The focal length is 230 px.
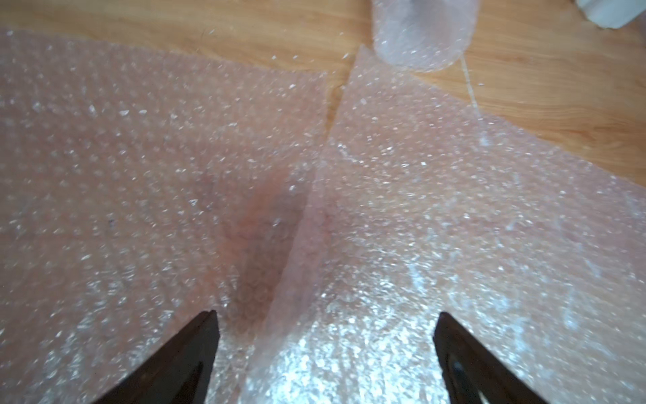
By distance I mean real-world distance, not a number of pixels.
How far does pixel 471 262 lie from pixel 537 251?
0.224 ft

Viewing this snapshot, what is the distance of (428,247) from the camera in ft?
0.588

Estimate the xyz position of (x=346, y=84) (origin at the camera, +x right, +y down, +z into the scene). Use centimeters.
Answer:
(1.7, -9.2, 20.0)

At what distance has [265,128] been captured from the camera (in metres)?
0.177

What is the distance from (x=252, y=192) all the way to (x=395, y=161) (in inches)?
4.65

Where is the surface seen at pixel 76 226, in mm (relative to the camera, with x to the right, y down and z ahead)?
(-156, 18, 140)

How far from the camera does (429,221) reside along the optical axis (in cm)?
18.4

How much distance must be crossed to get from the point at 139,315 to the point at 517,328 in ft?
0.879

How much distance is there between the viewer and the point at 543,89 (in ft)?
0.806

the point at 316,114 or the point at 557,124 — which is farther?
the point at 557,124

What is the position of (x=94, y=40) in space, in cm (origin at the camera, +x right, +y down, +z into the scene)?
(-17.4, -10.8, 16.8)

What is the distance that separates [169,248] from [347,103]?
16.8 cm

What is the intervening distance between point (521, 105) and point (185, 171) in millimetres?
319

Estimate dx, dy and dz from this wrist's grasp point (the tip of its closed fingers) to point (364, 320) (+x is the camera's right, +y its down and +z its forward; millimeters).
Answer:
(26, 31, 63)

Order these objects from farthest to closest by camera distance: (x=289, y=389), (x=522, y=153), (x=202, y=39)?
(x=522, y=153) > (x=202, y=39) > (x=289, y=389)

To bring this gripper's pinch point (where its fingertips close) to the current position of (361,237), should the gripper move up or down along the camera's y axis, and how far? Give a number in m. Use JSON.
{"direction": "up", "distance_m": 0.021}

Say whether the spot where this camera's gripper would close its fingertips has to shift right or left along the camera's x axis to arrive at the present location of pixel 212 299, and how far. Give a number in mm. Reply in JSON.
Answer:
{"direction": "left", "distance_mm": 73}

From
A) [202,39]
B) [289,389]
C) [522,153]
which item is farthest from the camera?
[522,153]

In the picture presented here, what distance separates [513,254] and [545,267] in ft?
0.110

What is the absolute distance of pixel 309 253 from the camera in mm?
161

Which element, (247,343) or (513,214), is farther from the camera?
(513,214)

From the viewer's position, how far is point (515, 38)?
10.07 inches

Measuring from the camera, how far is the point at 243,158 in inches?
6.63

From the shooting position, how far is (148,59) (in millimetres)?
172

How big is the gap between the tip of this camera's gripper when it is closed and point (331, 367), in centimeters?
7.6

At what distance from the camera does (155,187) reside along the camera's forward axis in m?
0.153
